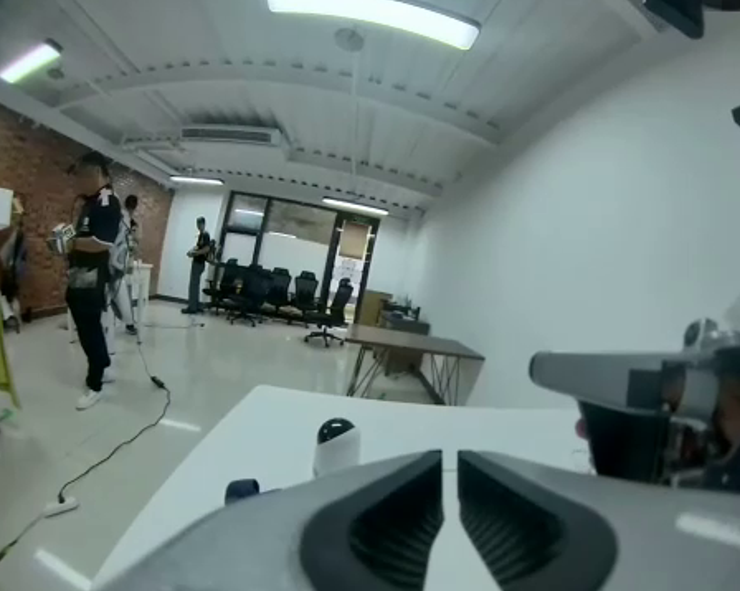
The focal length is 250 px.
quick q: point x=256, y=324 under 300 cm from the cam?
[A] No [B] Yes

[A] No

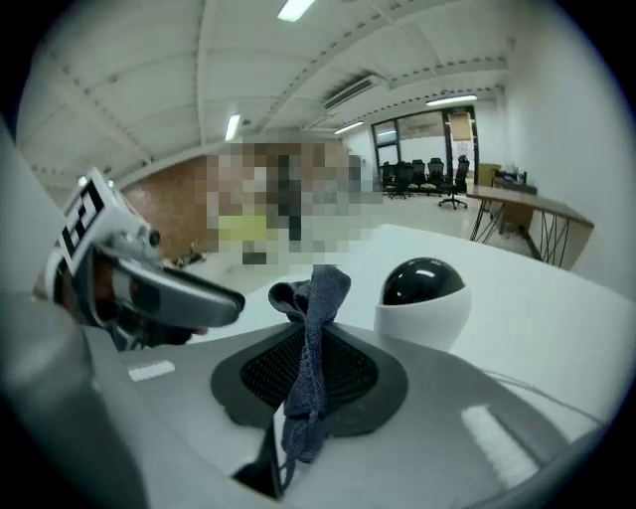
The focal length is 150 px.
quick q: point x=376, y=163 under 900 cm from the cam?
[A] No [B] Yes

[B] Yes

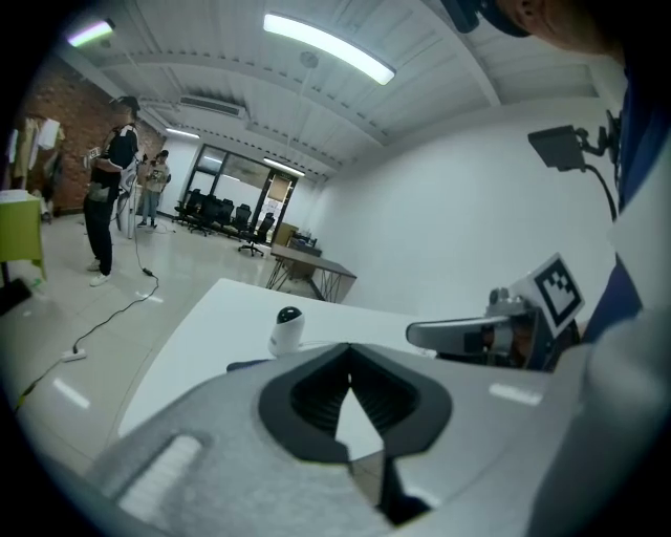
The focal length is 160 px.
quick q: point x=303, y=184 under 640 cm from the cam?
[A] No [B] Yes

[B] Yes

